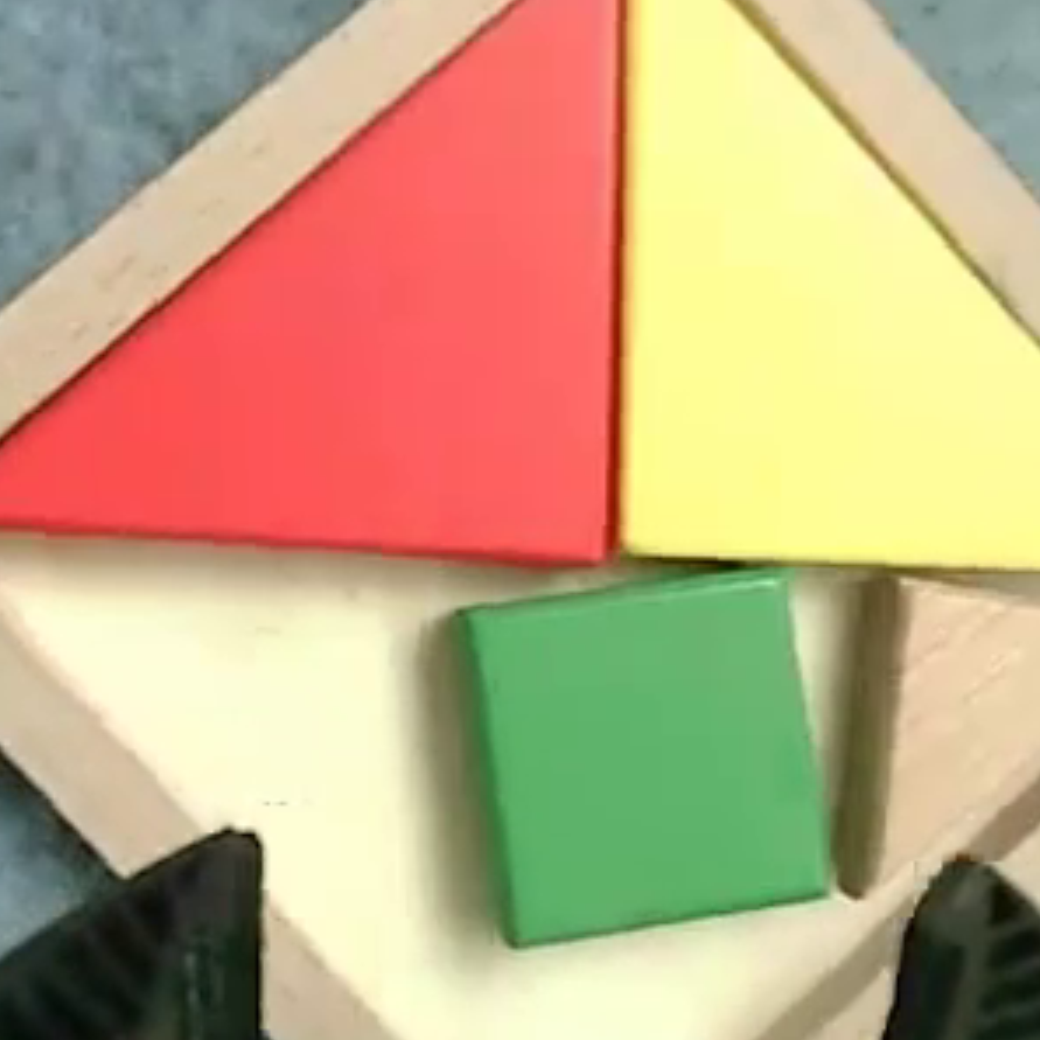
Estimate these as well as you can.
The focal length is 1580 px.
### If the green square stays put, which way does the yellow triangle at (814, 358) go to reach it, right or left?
Left.

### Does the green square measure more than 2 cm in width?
Yes.

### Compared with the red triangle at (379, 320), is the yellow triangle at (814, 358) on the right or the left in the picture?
Right.

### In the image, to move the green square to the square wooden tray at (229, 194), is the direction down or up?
Up.

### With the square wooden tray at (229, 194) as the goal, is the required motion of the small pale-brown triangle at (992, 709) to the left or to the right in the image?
Left.

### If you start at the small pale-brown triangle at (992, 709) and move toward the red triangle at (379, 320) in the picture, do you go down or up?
Up.

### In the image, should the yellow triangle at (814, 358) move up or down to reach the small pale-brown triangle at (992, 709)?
Down.

